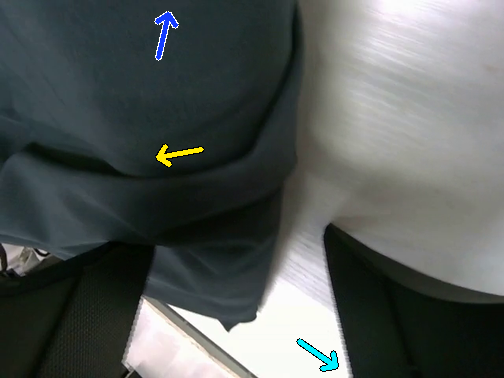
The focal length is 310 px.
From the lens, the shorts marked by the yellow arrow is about 95 mm away.
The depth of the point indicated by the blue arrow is 71 mm.
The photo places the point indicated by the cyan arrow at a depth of 209 mm.
